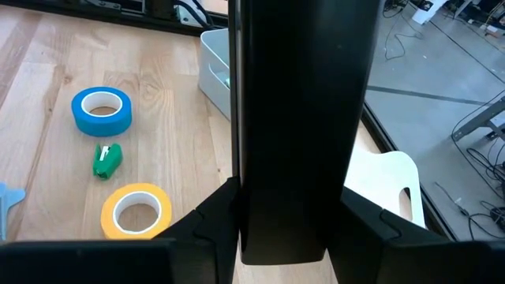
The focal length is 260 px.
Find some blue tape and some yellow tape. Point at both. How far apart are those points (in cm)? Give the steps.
Blue tape: pixel (97, 125), depth ≈ 28.7 cm
Yellow tape: pixel (137, 193), depth ≈ 25.1 cm
Offset across the image ≈ 9.3 cm
Depth offset = 28.7 - 25.1 = 3.6 cm
Total distance = √(offset across the image² + depth offset²) = √(9.3² + 3.6²) = 10.0 cm
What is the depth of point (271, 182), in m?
0.08
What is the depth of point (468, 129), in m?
2.27
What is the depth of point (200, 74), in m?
0.38
